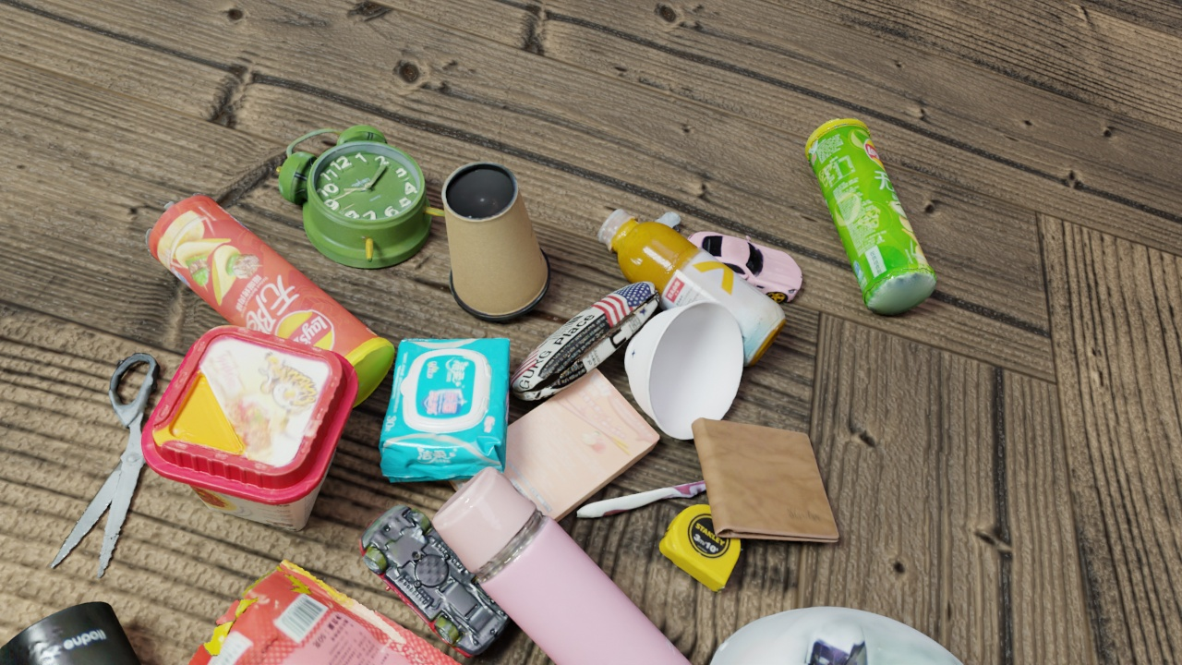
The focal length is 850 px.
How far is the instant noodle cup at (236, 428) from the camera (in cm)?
59.2
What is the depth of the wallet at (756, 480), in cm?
68.9
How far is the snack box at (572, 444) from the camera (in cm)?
68.2
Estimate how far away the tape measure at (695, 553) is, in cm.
66.3
